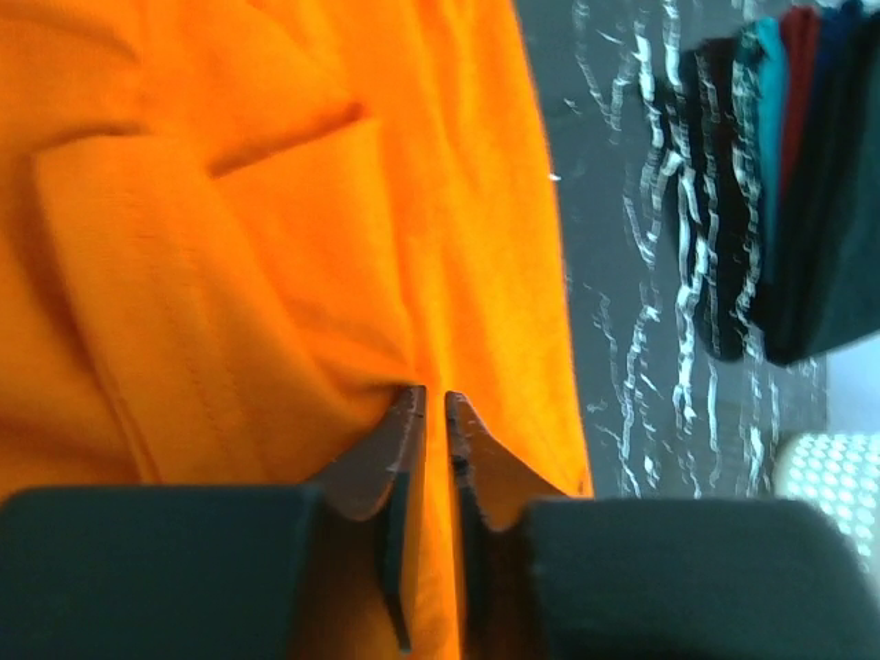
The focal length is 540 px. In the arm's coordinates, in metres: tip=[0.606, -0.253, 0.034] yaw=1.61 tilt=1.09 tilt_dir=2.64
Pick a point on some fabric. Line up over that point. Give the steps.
Fabric: pixel (279, 206)
Where the gripper would land: (435, 404)
Offset right in the picture ≈ -0.042 m
Offset up in the picture ≈ 0.049 m
Picture right, in the arm's axes = (cos(yaw), sin(yaw)) = (cos(1.61), sin(1.61)) = (-0.039, 0.999)
Picture up, in the arm's axes = (-sin(yaw), cos(yaw)) = (-0.999, -0.039)
Move = offset right × picture right + offset up × picture up = -0.042 × (-0.039, 0.999) + 0.049 × (-0.999, -0.039) = (-0.047, -0.044) m
New position = tip + move = (0.606, -0.253) + (-0.047, -0.044) = (0.559, -0.297) m
Length of the move = √((-0.047)² + (-0.044)²) = 0.064 m
Lined up already (within 0.02 m)? 0.064 ≥ 0.02, so no
